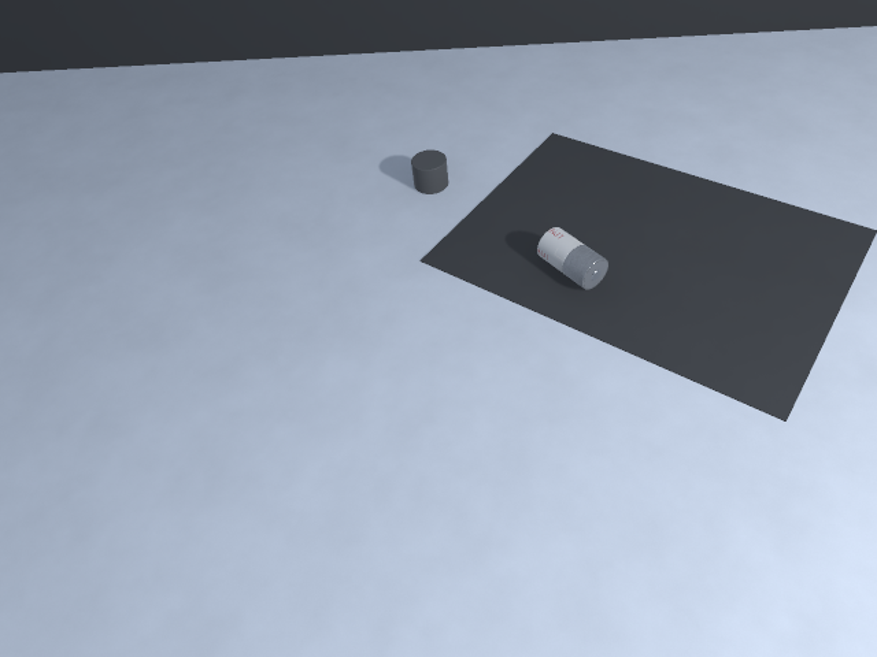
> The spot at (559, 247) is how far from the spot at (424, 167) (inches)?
7.5 inches
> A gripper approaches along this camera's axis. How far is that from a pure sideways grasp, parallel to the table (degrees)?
47 degrees
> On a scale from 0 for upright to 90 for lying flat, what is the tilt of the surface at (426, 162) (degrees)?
89 degrees
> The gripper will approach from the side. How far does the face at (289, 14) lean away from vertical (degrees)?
0 degrees
